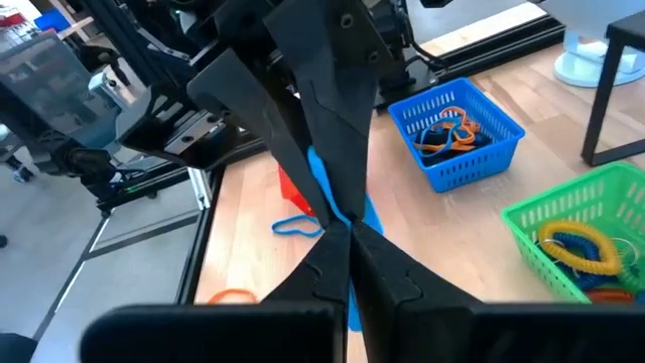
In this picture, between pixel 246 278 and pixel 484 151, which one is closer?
pixel 484 151

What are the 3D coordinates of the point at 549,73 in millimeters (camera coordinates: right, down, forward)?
(339, -158, 483)

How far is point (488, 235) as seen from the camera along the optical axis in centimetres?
33.5

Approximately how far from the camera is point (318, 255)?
0.077 m

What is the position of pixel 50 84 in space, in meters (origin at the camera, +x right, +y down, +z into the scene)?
(-2.011, -0.707, 2.410)

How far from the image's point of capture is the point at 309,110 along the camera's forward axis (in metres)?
0.119

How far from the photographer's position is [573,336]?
0.114ft

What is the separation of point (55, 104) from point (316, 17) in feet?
9.929

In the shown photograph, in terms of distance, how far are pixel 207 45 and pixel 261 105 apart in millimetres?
42

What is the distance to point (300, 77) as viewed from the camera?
12.0 centimetres

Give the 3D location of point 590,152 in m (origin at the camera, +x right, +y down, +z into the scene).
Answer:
(0.281, -0.028, 0.339)

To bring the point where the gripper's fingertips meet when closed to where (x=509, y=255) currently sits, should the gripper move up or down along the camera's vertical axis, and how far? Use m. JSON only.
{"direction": "down", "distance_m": 0.055}

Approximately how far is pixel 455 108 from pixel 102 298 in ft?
6.769

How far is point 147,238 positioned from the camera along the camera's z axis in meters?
2.049

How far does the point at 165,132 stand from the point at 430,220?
0.977ft

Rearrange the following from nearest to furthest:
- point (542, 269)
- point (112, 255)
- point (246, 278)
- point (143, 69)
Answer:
1. point (542, 269)
2. point (246, 278)
3. point (143, 69)
4. point (112, 255)

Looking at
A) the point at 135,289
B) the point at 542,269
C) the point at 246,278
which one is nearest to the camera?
the point at 542,269

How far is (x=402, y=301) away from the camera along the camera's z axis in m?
0.060

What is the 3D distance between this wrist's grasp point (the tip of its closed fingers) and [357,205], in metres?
0.012

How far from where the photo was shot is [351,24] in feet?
0.405

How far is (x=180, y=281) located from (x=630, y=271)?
18.87 inches

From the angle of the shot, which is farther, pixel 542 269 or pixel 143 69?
pixel 143 69

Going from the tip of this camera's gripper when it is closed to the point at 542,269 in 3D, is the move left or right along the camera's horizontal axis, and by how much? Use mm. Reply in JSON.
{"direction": "right", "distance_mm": 169}

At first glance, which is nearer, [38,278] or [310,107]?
[310,107]

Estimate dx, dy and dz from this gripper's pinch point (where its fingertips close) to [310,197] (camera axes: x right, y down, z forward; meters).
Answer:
(-0.014, -0.012, 0.010)

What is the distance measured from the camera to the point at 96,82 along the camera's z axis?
224.6 centimetres

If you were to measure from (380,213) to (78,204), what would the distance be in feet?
10.568
